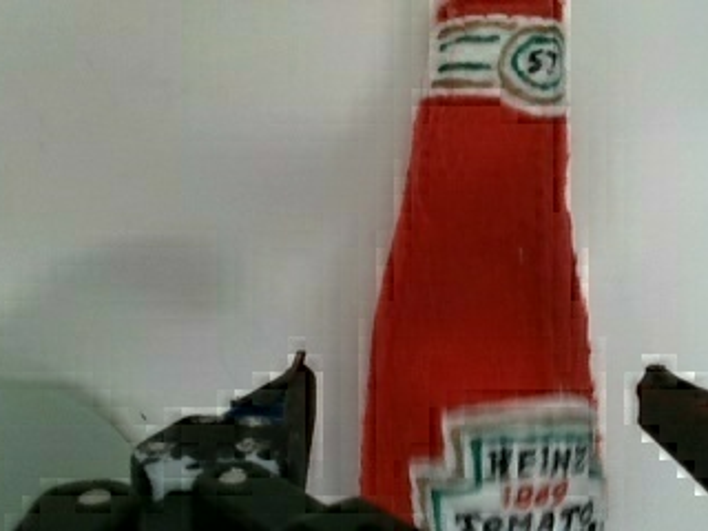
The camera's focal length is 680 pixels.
camera-to-surface at (x=521, y=405) distance	0.173 metres
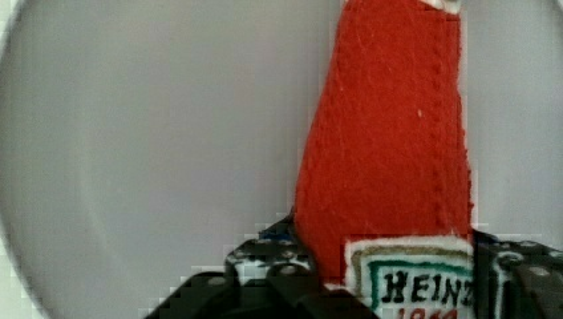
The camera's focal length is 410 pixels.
camera-to-surface at (x=121, y=247) distance	0.169 metres
